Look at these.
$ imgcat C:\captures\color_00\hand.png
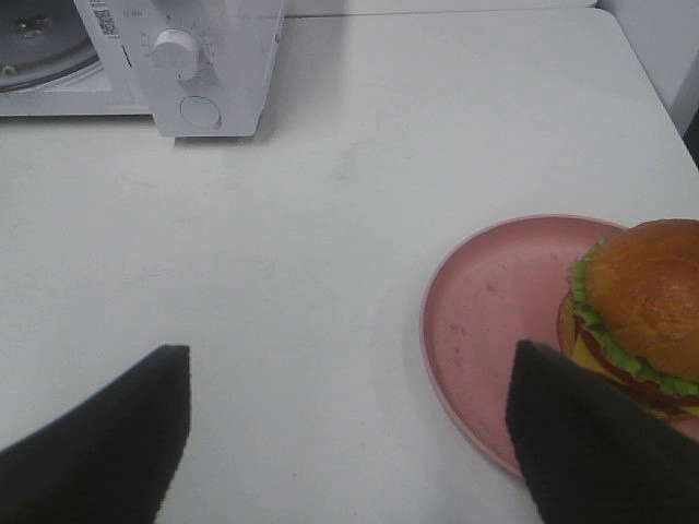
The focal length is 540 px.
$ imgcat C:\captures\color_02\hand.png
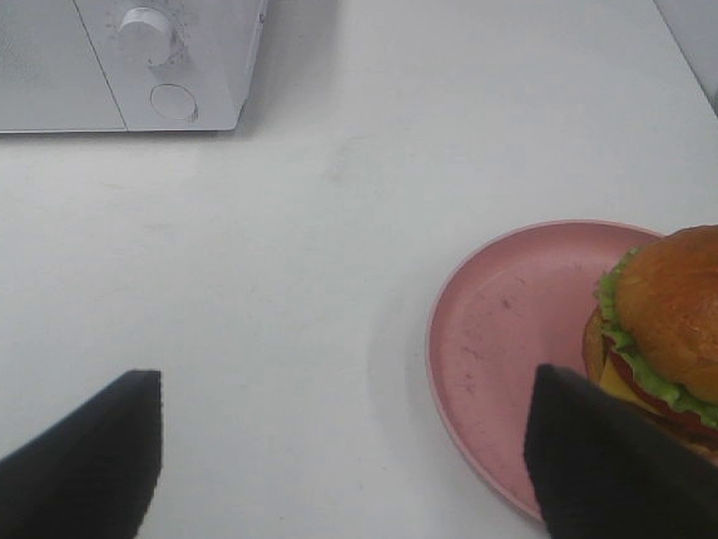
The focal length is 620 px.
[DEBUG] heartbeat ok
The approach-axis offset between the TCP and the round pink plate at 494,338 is 23.8 centimeters.
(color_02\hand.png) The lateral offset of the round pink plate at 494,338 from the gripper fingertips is 9.8 centimeters to the right.
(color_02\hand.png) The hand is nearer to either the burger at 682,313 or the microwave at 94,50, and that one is the burger.
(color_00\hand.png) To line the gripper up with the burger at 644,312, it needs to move 14.6 centimeters to the right.
